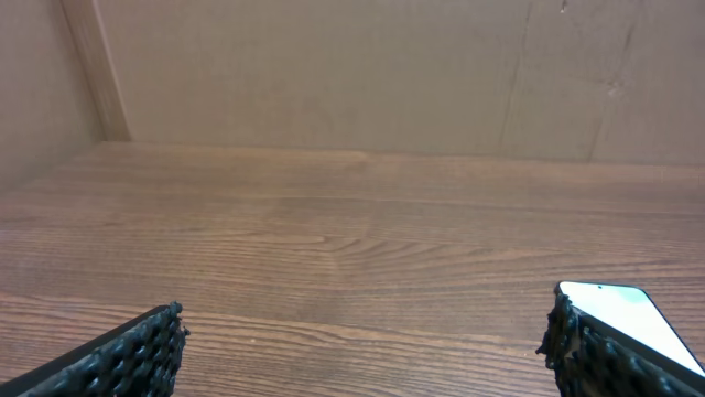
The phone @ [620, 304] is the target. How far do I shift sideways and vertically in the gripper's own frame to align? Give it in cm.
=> The gripper should go 23.1cm right and 14.4cm down.
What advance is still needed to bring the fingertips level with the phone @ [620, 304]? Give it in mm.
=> 165mm or so.
